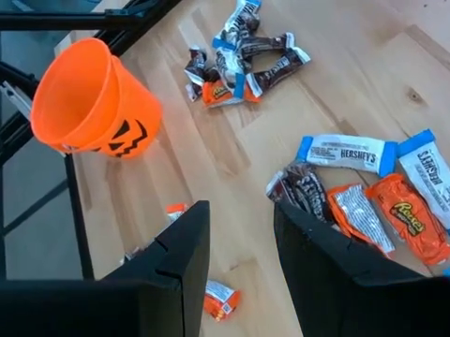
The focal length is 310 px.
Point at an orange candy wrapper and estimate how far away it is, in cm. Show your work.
Pixel: (415, 224)
Edges: (397, 231), (427, 207)
Apparent size = √((427 - 397)² + (231 - 207)²) = 38 px
Real size ≈ 3.0 cm
Distance = focal length × real size / apparent size = 310 × 3.0 / 38 = 24.5 cm
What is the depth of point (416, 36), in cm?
30.4
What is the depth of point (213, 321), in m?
0.33
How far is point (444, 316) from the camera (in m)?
0.04
